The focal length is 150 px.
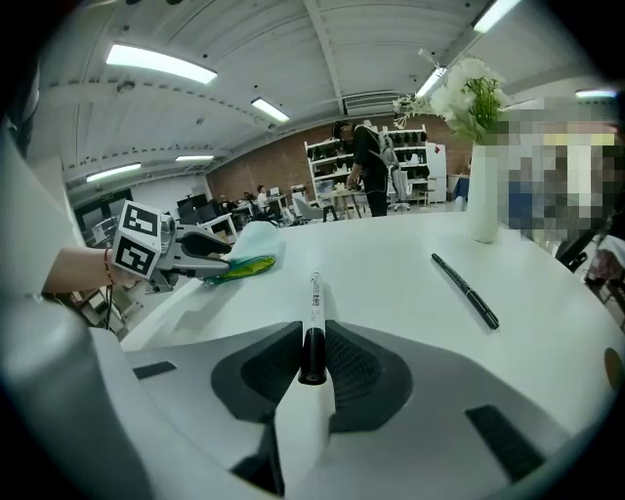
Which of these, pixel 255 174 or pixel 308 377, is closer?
pixel 308 377

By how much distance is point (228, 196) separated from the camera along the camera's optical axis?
198.21 inches

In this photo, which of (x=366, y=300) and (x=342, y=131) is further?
(x=342, y=131)

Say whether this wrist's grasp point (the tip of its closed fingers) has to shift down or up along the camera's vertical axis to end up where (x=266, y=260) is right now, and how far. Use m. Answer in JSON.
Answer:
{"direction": "up", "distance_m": 0.032}

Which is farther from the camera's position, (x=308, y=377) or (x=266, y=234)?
(x=266, y=234)

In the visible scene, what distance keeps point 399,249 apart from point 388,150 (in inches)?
60.12

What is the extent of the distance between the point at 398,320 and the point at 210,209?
302.1 centimetres

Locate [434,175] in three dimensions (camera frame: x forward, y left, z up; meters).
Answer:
(2.853, -3.009, 1.852)

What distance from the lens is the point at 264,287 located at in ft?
0.766

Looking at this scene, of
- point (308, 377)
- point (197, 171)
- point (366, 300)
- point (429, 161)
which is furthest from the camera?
point (197, 171)

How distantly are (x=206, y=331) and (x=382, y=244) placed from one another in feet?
1.084

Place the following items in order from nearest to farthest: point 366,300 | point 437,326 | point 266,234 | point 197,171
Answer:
point 437,326 < point 366,300 < point 266,234 < point 197,171

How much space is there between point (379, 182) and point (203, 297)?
177.0 centimetres

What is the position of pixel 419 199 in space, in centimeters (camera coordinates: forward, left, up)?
(316.8, -267.7, 125.8)

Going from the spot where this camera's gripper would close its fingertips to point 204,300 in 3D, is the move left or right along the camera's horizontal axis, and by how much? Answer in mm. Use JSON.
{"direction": "left", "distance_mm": 191}

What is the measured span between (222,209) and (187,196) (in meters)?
3.275

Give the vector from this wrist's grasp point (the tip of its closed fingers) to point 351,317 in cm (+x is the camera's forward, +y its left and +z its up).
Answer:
(4.2, -4.8, -2.1)

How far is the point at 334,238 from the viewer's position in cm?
35.9

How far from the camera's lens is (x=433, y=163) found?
2.755 metres

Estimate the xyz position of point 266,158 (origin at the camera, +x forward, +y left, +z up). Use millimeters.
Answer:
(4223, 1528, 2934)

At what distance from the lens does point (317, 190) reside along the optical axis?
3.797 metres

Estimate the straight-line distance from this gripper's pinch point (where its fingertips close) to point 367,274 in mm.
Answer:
134

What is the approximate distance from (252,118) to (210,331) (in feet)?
13.981

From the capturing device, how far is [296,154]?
157.95 inches

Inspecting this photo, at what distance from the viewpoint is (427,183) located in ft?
9.755

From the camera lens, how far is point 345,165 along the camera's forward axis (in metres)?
3.383

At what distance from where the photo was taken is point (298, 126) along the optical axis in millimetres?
3563
